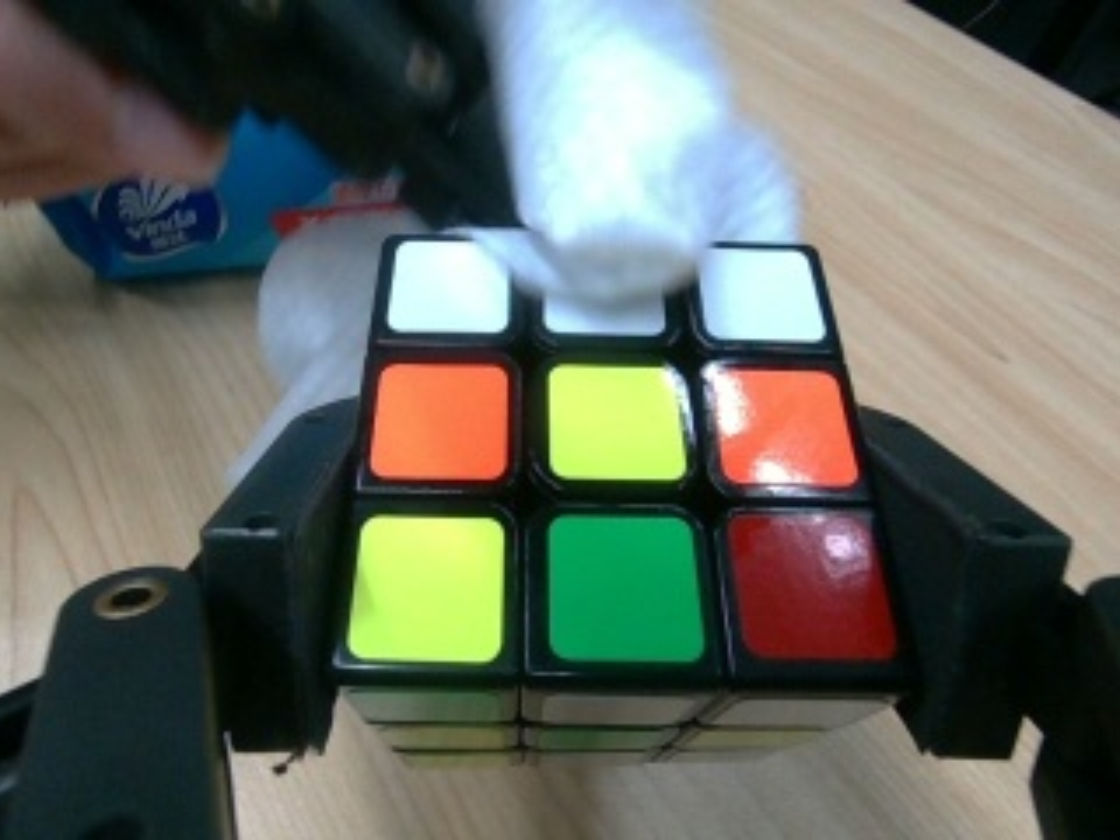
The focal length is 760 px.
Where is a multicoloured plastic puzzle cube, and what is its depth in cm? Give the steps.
Position in the image: (617, 603)
Opposite edges: (355, 502), (873, 502)
Size in pixels = 873 - 355 = 518 px
Physical size: about 4.9 cm
Distance = focal length * physical size / size in pixels = 760 * 4.9 / 518 = 7.2 cm
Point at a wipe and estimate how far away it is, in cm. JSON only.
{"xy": [649, 180], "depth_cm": 9.5}
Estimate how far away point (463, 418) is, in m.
0.076
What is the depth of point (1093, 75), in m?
1.596
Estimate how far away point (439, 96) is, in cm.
10.4
